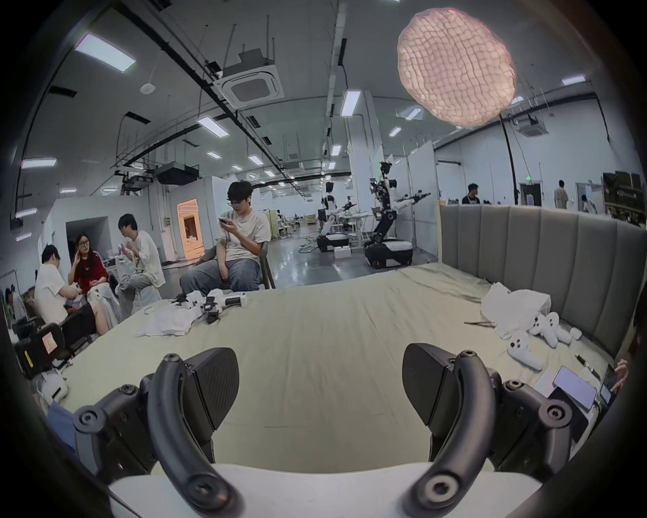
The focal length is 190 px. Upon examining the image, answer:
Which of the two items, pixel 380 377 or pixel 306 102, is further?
pixel 306 102

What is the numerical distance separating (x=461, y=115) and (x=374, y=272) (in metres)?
2.08

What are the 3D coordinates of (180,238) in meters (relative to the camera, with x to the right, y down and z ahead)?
(-5.647, -0.813, 6.158)

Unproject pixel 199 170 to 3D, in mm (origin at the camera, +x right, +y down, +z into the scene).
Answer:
(-4852, -3491, 5940)

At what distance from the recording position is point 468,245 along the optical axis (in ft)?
2.57

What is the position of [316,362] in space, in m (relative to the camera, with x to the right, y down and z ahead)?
(-0.018, 0.268, 0.457)

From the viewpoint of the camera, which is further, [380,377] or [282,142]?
[282,142]

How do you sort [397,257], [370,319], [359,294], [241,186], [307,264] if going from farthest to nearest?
[307,264] > [397,257] > [241,186] > [359,294] > [370,319]

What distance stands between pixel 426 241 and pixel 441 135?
6539 mm

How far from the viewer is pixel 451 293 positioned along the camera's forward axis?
67.0 centimetres

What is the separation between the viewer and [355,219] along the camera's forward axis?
13.825 feet

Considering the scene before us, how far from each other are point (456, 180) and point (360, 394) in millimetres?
8919

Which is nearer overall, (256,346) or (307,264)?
(256,346)

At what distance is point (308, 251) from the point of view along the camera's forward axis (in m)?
4.64

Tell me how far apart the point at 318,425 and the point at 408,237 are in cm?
380.9

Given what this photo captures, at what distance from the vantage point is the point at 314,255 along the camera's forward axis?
13.736 feet

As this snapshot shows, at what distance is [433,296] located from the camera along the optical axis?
0.68 m

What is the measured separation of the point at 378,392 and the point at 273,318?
49.4 cm

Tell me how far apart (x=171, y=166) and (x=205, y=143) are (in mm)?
1637

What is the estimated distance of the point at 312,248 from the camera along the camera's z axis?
4.82 meters

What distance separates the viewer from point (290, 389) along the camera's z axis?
14.58 inches

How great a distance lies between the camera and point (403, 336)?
50.2cm

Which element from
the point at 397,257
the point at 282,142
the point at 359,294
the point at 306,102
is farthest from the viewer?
the point at 282,142
